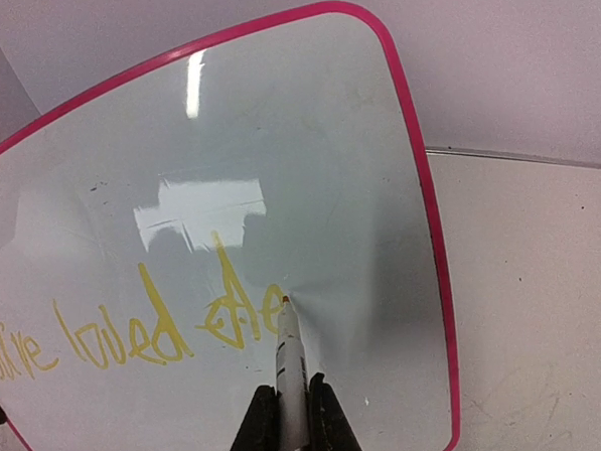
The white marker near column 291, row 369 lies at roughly 10.1 centimeters from the camera.
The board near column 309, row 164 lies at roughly 14.7 centimeters from the camera.
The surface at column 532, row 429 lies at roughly 20.4 centimeters from the camera.
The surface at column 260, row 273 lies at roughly 15.7 centimeters from the camera.
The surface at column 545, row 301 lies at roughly 26.9 centimeters from the camera.
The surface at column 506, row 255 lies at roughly 31.0 centimeters from the camera.
